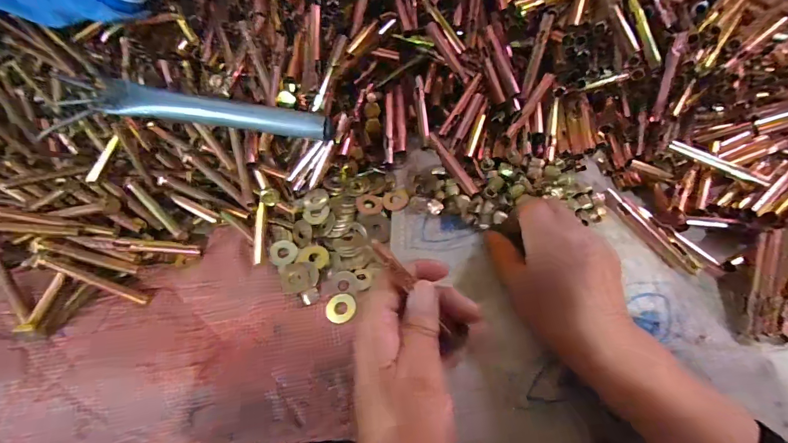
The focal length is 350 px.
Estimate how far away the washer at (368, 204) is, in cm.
33.1
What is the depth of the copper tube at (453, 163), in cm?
33.4
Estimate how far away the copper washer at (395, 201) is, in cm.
33.4
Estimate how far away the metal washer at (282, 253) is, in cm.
31.6
